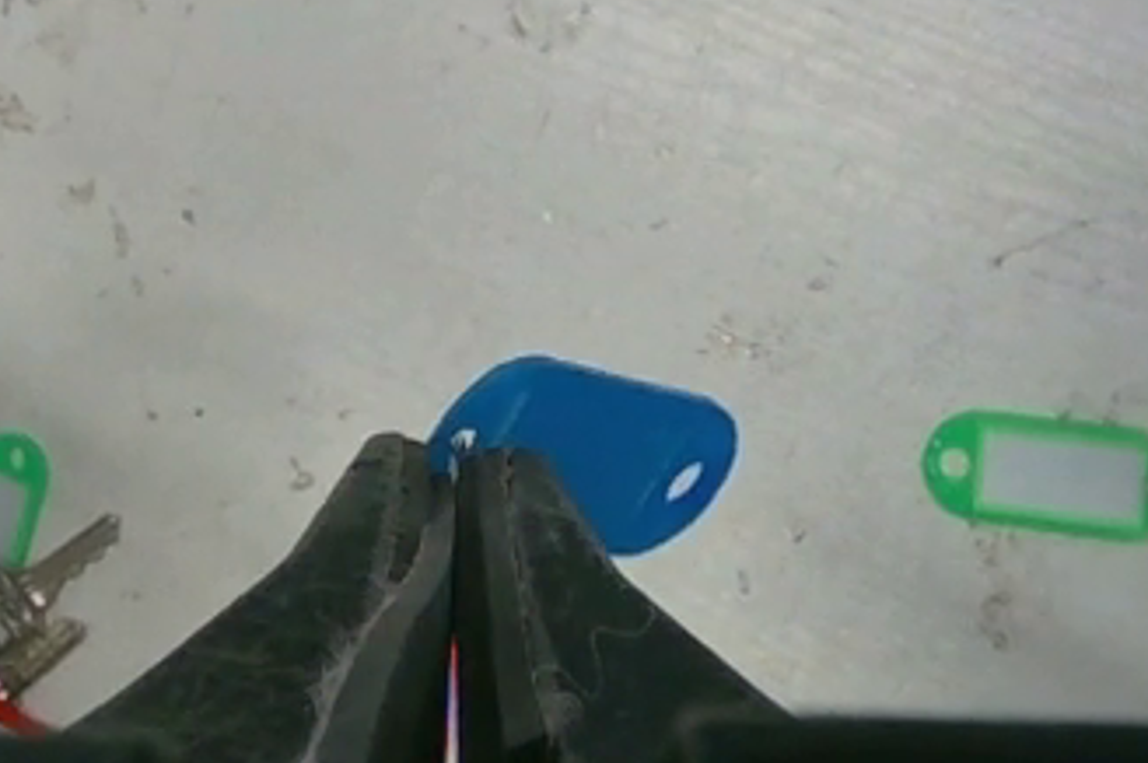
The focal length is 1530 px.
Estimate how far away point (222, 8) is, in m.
0.378
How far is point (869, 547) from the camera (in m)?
0.314
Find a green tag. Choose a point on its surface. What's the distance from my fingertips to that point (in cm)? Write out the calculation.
Where the fingertips would meet: pixel (452, 463), depth ≈ 14.9 cm
Green tag: pixel (1055, 474), depth ≈ 30.0 cm
Ahead = object depth - fingertip depth = 30.0 - 14.9 = 15.1 cm
Right of the fingertips ≈ 11.6 cm
Down from the fingertips ≈ 2.1 cm
Straight-line distance = √(ahead² + right² + down²) = √(15.1² + 11.6² + 2.1²) = 19.2 cm
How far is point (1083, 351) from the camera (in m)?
0.300
